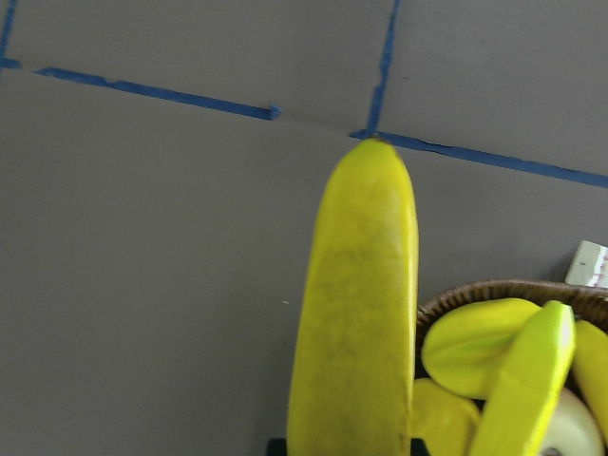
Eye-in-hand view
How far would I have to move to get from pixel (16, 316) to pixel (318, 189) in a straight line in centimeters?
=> roughly 33.6 cm
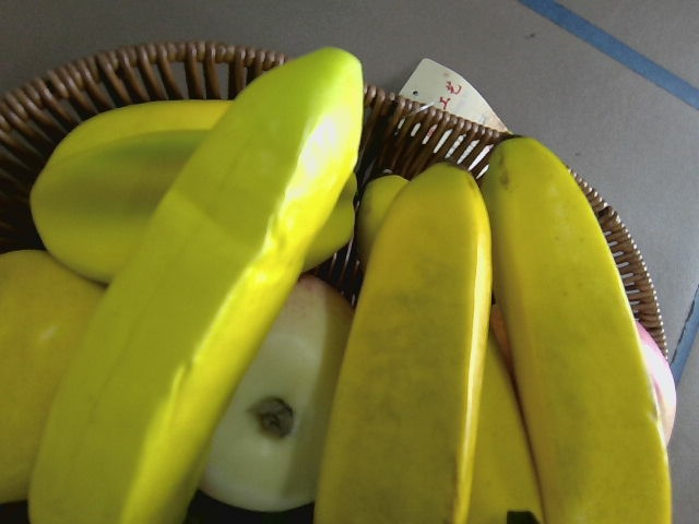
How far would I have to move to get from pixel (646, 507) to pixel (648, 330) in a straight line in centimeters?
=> roughly 11.8 cm
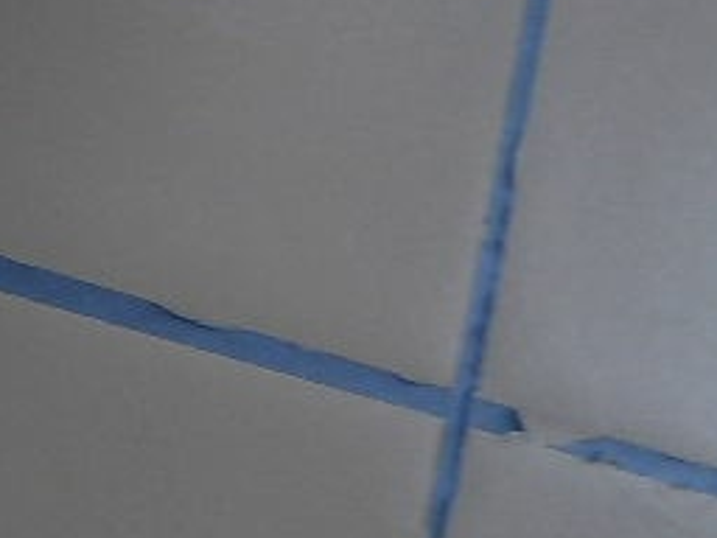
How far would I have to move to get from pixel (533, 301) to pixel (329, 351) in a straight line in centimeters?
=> roughly 8.3 cm
